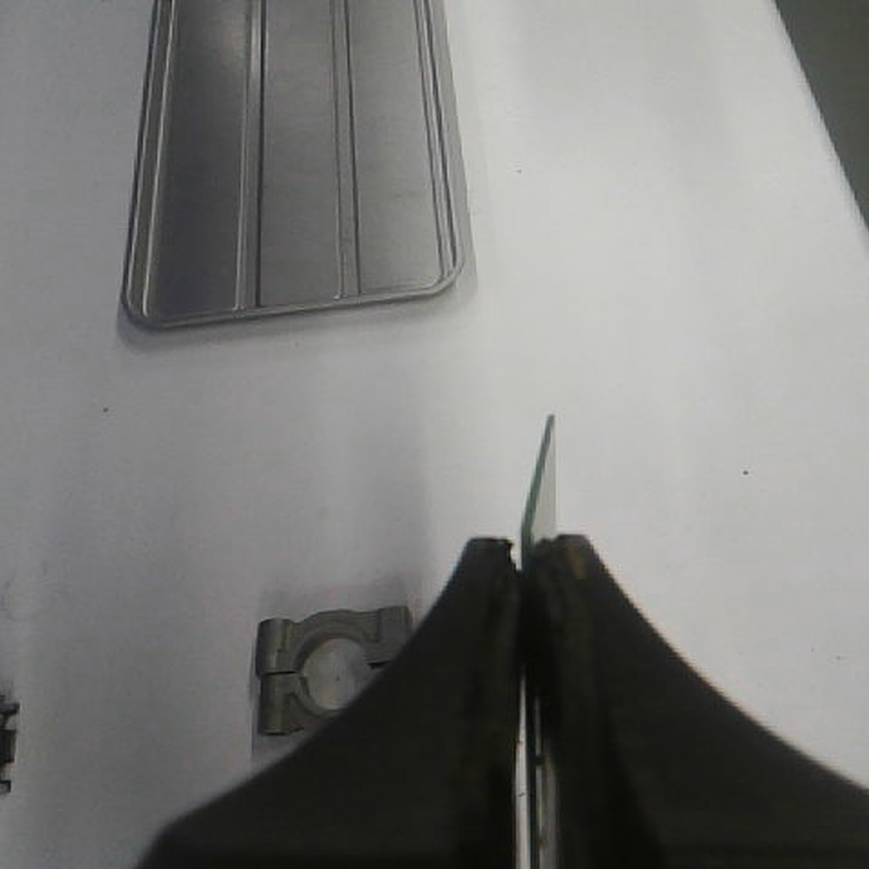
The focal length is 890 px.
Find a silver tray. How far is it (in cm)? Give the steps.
Pixel: (297, 163)
Opposite edges: (138, 162), (457, 162)
Size in the image = 457 − 138 = 319 px
True size ≈ 15.1 cm
Distance from the camera = focal length × true size / size in the image = 890 × 15.1 / 319 = 42.1 cm
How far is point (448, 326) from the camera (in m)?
0.383
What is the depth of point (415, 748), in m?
0.070
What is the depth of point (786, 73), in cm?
44.7
